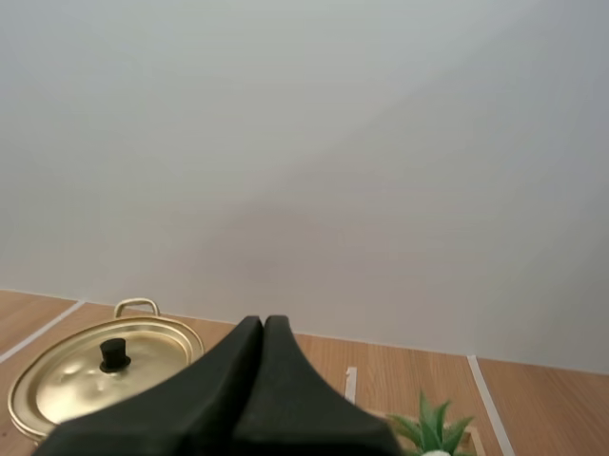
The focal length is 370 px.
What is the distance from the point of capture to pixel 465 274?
19.25 inches

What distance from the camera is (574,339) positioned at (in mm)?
495

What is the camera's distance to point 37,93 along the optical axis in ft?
1.647

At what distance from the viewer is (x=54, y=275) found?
619 mm

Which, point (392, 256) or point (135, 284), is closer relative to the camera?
point (392, 256)

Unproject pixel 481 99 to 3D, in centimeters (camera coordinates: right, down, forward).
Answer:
(19.7, -15.0, 41.2)

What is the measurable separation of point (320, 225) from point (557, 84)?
0.314 m

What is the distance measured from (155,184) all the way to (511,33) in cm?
47.5

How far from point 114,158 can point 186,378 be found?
1.734ft

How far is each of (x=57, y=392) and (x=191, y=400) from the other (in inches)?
15.09

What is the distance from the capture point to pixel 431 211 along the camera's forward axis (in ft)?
1.534

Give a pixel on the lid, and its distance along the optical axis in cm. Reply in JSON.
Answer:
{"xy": [105, 370], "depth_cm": 36.4}

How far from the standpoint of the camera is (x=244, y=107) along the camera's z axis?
461mm

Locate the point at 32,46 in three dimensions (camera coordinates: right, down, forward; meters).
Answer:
(-0.360, -0.244, 0.480)

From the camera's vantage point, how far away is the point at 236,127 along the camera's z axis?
1.549 feet

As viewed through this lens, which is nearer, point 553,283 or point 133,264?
point 553,283

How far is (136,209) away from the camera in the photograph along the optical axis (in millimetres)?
543

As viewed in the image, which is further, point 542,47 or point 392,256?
point 392,256
